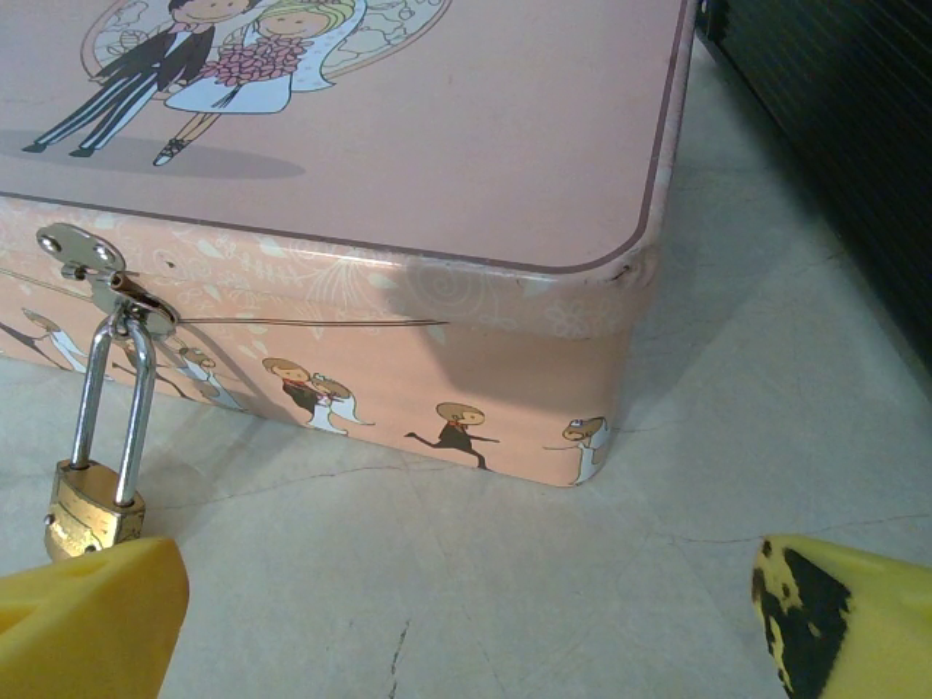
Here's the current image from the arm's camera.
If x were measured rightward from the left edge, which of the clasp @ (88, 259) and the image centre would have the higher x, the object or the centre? the centre
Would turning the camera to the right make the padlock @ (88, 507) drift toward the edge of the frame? yes
